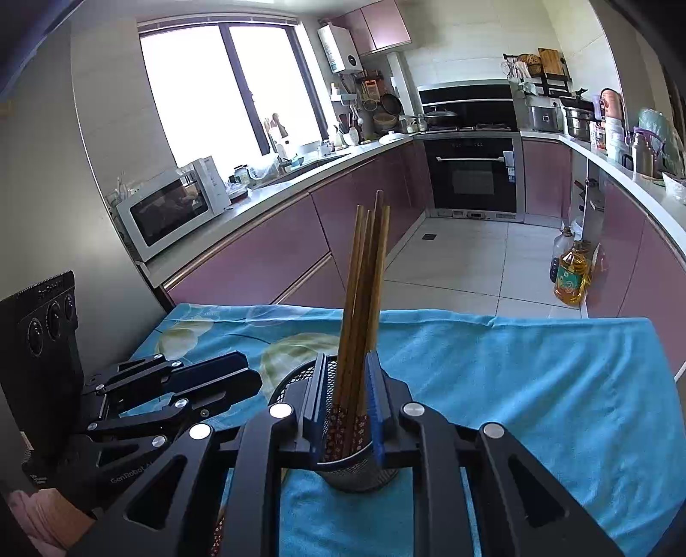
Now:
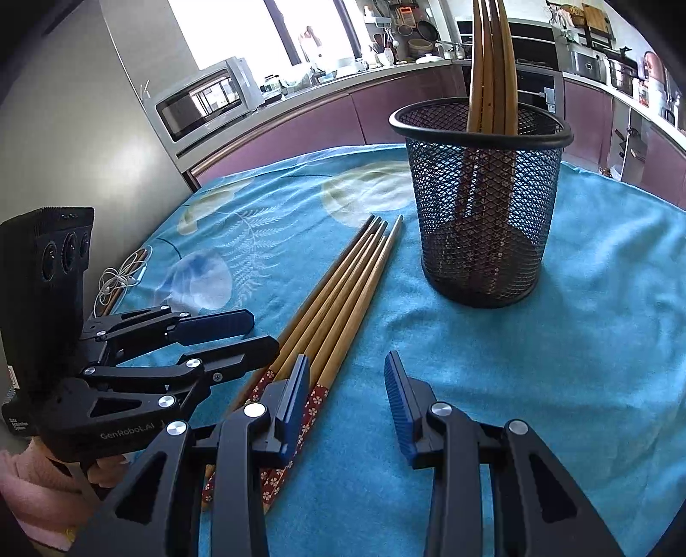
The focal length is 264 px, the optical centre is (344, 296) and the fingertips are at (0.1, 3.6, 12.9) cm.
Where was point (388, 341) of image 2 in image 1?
[291, 507]
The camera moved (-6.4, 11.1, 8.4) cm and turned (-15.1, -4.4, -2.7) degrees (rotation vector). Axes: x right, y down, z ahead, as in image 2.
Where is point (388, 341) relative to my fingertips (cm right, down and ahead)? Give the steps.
Match in image 1: (291, 507)
Lens distortion: too large to triangulate
Depth ≈ 14.1 cm
Right of the camera = (x - centre x) * depth / focal length = (388 - 344) * 14.1 / 264 = 2.4 cm
Down from the camera = (y - centre y) * depth / focal length = (341 - 296) * 14.1 / 264 = 2.4 cm
Offset = (right, down, depth) - fingertips = (2.4, 2.4, 14.1) - (0.1, 3.6, 12.9) = (2.3, -1.2, 1.2) cm
Between the fingers? maybe
